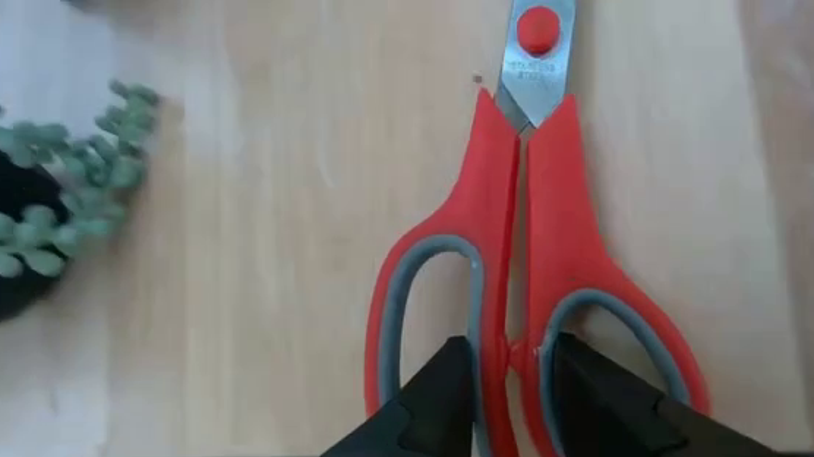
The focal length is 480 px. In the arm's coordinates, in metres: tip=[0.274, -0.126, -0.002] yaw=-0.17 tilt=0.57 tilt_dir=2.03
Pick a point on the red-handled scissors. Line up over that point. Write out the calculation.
Red-handled scissors: at (577, 279)
Going straight down, the gripper lands at: (505, 350)
Error right in the picture ≈ 0.018 m
Error up in the picture ≈ 0.016 m
Picture right, in the arm's axes = (cos(yaw), sin(yaw)) = (cos(-0.17), sin(-0.17)) = (0.986, -0.169)
Picture up, in the arm's axes = (-sin(yaw), cos(yaw)) = (0.169, 0.986)
Move = error right · picture right + error up · picture up = 0.018 · (0.986, -0.169) + 0.016 · (0.169, 0.986) = (0.020, 0.013) m
Goal = tip + move = (0.274, -0.126) + (0.020, 0.013) = (0.294, -0.113) m
Length of the move = √(0.020² + 0.013²) = 0.024 m
Lined up already (within 0.02 m)? 0.024 ≥ 0.02, so no
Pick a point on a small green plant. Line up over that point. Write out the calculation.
Small green plant: at (95, 163)
Going straight down, the gripper lands at: (505, 350)
Error right in the picture ≈ -0.169 m
Error up in the picture ≈ 0.068 m
Picture right, in the arm's axes = (cos(yaw), sin(yaw)) = (cos(-0.17), sin(-0.17)) = (0.986, -0.169)
Picture up, in the arm's axes = (-sin(yaw), cos(yaw)) = (0.169, 0.986)
Move = error right · picture right + error up · picture up = -0.169 · (0.986, -0.169) + 0.068 · (0.169, 0.986) = (-0.155, 0.096) m
Goal = tip + move = (0.274, -0.126) + (-0.155, 0.096) = (0.119, -0.030) m
Length of the move = √((-0.155)² + 0.096²) = 0.182 m
Lined up already (within 0.02 m)? 0.182 ≥ 0.02, so no
